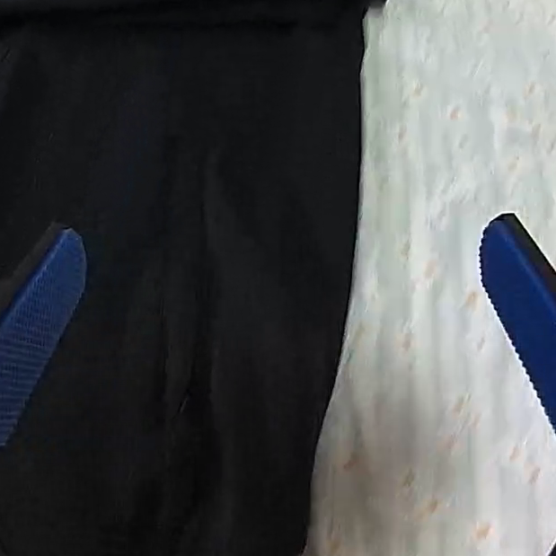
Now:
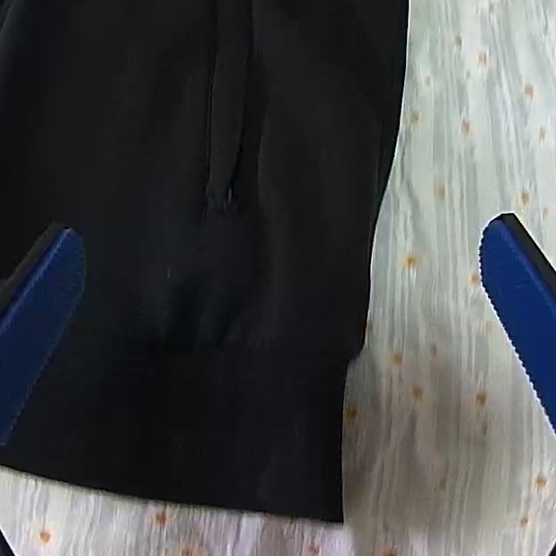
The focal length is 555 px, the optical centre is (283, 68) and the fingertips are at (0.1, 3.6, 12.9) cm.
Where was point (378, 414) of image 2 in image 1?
out of view
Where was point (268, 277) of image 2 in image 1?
[220, 483]
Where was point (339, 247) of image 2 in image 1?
[282, 465]
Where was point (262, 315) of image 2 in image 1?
[216, 515]
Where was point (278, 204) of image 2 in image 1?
[228, 419]
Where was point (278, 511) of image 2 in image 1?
out of view
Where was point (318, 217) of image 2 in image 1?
[265, 434]
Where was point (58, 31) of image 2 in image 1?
[15, 211]
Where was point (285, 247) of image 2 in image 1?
[235, 459]
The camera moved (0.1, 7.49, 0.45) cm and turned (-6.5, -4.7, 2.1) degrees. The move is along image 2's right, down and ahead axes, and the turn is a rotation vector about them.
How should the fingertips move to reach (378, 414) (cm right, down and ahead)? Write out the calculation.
Match in image 1: out of view, so can't triangulate
Estimated depth ≈ 17.7 cm
Right of the camera ≈ 3.6 cm
Down from the camera ≈ 13.0 cm
From the fingertips = (right, down, depth) − fingertips = (3.6, 13.0, 17.7) − (0.1, 3.6, 12.9) = (3.5, 9.4, 4.8) cm
Would the fingertips close on that exact spot? no
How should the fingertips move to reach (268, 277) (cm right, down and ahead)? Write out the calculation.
Match in image 1: (220, 483)
Lens distortion: too large to triangulate
Estimated depth ≈ 20.4 cm
Right of the camera ≈ -0.6 cm
Down from the camera ≈ 8.1 cm
From the fingertips = (right, down, depth) − fingertips = (-0.6, 8.1, 20.4) − (0.1, 3.6, 12.9) = (-0.7, 4.5, 7.5) cm
Would the fingertips close on that exact spot? no
